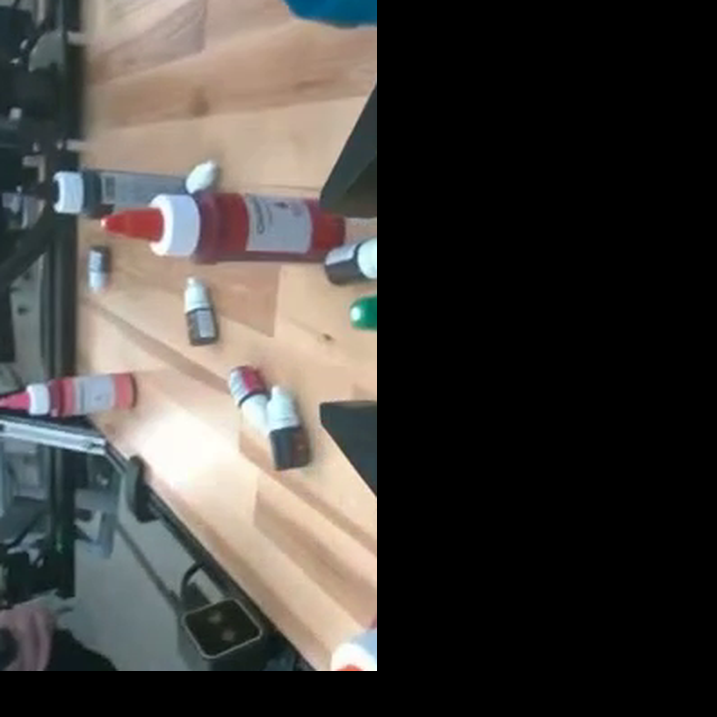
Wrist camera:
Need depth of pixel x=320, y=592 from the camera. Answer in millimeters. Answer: Looks like 325 mm.
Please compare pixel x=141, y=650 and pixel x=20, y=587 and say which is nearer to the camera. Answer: Pixel x=20, y=587.
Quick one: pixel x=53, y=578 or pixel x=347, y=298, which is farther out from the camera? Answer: Probably pixel x=53, y=578.
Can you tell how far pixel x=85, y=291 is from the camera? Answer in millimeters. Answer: Close to 686 mm.
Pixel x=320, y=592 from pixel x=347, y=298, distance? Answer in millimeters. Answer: About 169 mm, straight-line.
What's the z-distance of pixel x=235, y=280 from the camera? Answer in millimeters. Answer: 393 mm.
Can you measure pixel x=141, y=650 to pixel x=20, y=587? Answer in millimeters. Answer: Roughly 2189 mm.
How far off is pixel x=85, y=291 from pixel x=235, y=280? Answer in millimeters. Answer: Approximately 328 mm.
